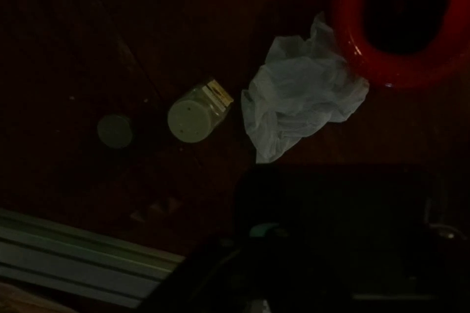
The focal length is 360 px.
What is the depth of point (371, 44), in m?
0.378
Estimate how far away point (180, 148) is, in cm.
45.1
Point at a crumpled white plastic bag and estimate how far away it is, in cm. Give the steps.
Position in the image: (300, 93)
Opposite edges: (269, 48), (317, 131)
Size in pixels = sqrt((317 - 269)**2 + (131 - 48)**2) = 96 px
True size ~ 10.8 cm
Distance from the camera = focal length * true size / size in pixels = 360 * 10.8 / 96 = 40.5 cm
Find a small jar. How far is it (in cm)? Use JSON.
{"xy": [190, 120], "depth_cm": 32.8}
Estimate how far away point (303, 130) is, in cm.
42.8
